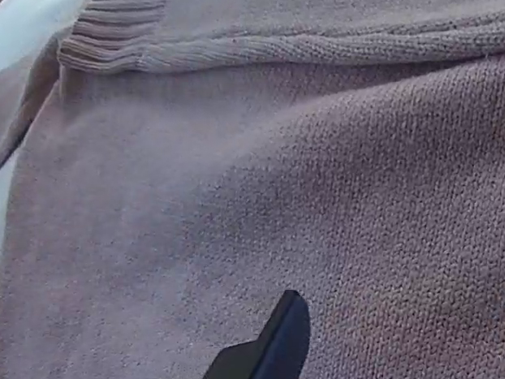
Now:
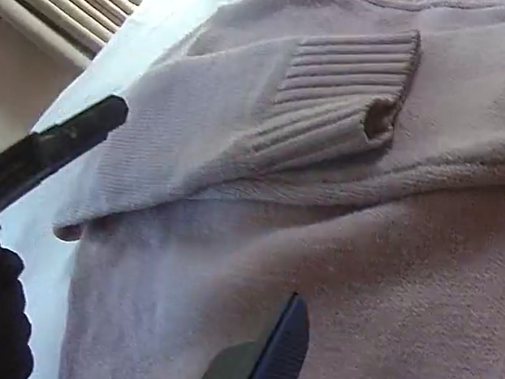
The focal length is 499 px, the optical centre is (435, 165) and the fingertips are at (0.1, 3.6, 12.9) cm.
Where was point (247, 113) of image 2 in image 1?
out of view
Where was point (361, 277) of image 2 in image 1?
[446, 147]
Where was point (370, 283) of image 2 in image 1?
[452, 155]
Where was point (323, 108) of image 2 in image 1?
out of view
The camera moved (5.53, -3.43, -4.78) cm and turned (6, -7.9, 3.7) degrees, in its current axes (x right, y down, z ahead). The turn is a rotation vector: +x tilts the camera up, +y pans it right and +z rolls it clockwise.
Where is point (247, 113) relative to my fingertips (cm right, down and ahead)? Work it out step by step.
In image 1: out of view, so can't triangulate
Estimated depth ≈ 27.3 cm
Right of the camera ≈ -10.9 cm
Down from the camera ≈ -3.1 cm
From the fingertips = (right, down, depth) − fingertips = (-10.9, -3.1, 27.3) − (0.1, 3.6, 12.9) = (-11.0, -6.7, 14.4) cm
Would closing now pinch that exact spot? no
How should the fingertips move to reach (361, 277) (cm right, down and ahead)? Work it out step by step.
In image 1: (446, 147)
Lens distortion: small
With the camera's turn undone = (446, 147) rotated by (-6, 7.9, -3.7) degrees = (516, 197)
Shift in x = 516 − 361 = 155 px
Pixels from centre = 516 − 435 = 81 px
Depth = (focal length × move right − pixels from centre × move ahead) ÷ shift = (499 × 5.53 − 81 × (-4.78)) ÷ 155 = (2759.47 − (-387.18)) ÷ 155 = 3146.65 ÷ 155 = 20.3 cm
Right of the camera ≈ -3.1 cm
Down from the camera ≈ 4.7 cm
From the fingertips = (right, down, depth) − fingertips = (-3.1, 4.7, 20.3) − (0.1, 3.6, 12.9) = (-3.2, 1.1, 7.4) cm
Would closing now pinch that exact spot? no
